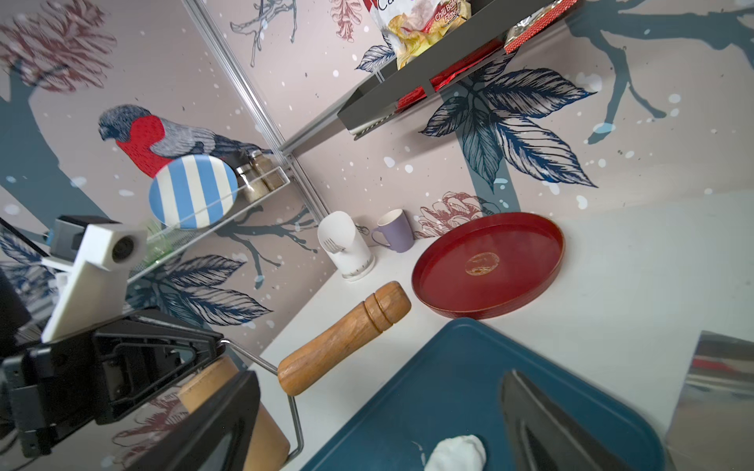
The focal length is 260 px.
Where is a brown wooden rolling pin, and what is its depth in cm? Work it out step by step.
Position in the image: (386, 306)
Endpoints: (281, 385), (404, 292)
Span in the image = √((404 - 281)² + (385 - 292)²) = 154 px
Actual span ≈ 11.5 cm
Depth = focal length × actual span / span in the image = 260 × 11.5 / 154 = 19.4 cm
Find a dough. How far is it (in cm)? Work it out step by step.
Position in the image: (459, 453)
Endpoints: (432, 453), (485, 453)
Span in the image = 485 - 432 = 53 px
Actual span ≈ 5.8 cm
Depth = focal length × actual span / span in the image = 260 × 5.8 / 53 = 28.5 cm
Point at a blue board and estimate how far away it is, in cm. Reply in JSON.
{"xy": [438, 401], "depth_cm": 35.9}
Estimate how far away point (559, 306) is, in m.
0.391
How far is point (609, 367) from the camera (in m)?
0.299
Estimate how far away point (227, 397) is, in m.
0.078
